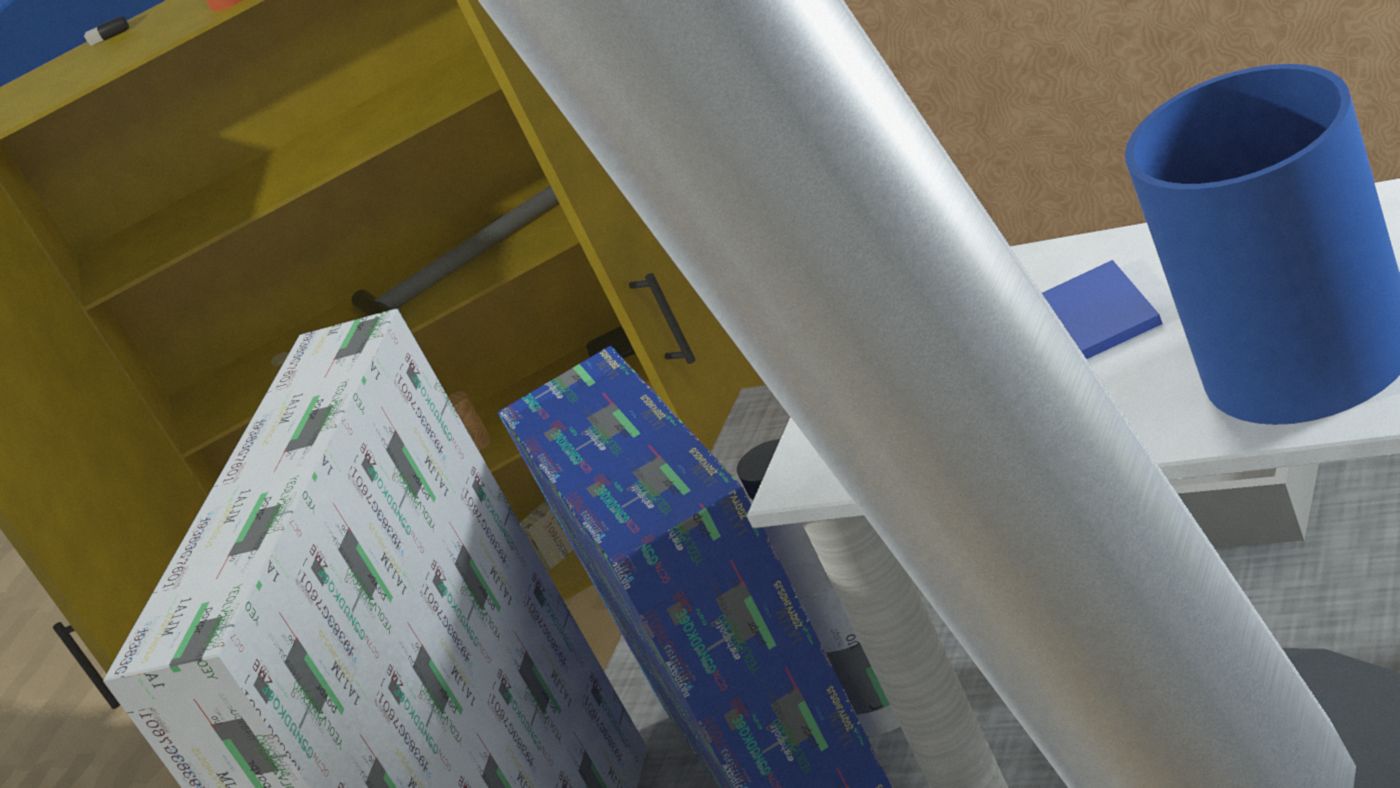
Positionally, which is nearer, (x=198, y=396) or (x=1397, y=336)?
(x=1397, y=336)

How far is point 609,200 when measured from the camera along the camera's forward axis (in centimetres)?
237.6

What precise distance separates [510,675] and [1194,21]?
21.17 inches

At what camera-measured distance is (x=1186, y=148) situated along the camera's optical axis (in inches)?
29.42

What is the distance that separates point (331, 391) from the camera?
0.921 meters

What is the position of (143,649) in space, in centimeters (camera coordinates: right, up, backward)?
(-21.0, -9.6, -80.7)

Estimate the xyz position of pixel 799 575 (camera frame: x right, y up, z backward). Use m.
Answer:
(0.046, -0.084, -0.990)

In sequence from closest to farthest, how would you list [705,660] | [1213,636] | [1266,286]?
1. [1213,636]
2. [1266,286]
3. [705,660]

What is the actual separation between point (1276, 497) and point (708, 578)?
0.980 ft

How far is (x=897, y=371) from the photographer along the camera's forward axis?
51.5 centimetres

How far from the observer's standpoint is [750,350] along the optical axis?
0.534m

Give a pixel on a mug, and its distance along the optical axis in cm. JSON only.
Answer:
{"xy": [1272, 242], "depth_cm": 69.0}

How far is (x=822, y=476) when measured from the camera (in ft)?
2.687

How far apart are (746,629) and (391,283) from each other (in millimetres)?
1930

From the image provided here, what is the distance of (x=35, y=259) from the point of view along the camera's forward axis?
96.14 inches

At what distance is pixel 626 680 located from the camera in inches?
45.60

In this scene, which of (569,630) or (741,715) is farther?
(569,630)

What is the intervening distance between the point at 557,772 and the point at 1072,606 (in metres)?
0.506
